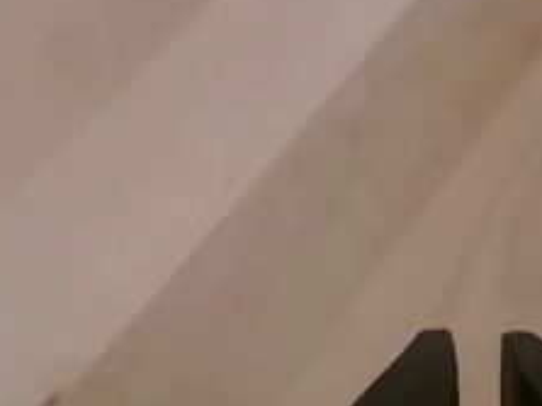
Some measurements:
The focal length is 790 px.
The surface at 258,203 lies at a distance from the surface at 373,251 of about 0.039 m.
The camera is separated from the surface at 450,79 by 0.269 m.
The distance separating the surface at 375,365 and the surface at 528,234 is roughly 0.072 m.
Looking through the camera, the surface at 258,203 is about 0.244 m away.
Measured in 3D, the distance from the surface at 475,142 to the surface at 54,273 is 0.140 m.
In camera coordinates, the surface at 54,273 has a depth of 0.227 m.
